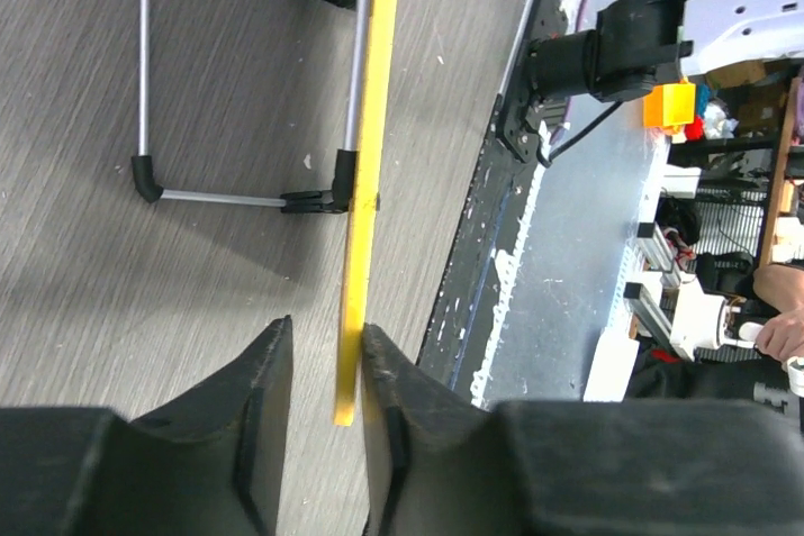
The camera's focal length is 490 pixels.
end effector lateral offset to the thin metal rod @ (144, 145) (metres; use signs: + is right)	-0.098
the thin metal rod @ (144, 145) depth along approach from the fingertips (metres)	0.137
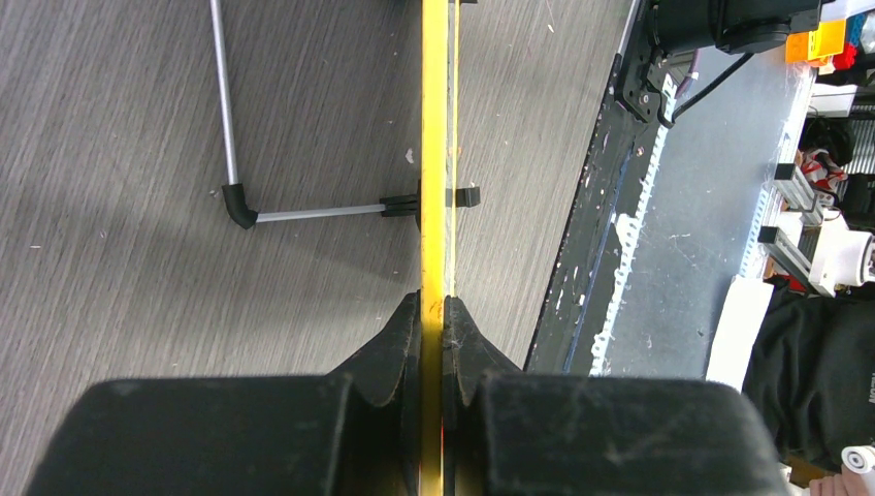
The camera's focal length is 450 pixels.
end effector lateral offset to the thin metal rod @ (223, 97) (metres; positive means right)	-0.112
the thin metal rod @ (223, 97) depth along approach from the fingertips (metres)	0.134
